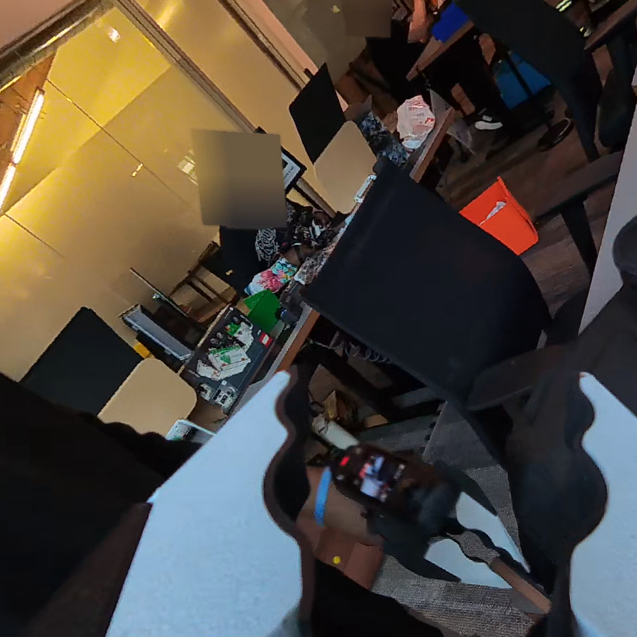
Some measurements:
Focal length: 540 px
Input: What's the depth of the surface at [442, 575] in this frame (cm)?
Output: 40.9 cm or so.
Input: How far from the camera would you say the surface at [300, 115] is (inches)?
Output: That's 89.3 in.
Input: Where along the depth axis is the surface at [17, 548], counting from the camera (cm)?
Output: I'd say 28.3 cm.
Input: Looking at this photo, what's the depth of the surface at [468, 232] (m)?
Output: 1.286 m from the camera.
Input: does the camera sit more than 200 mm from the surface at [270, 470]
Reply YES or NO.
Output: NO
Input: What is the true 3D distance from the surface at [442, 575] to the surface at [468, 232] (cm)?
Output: It comes to 99.7 cm.
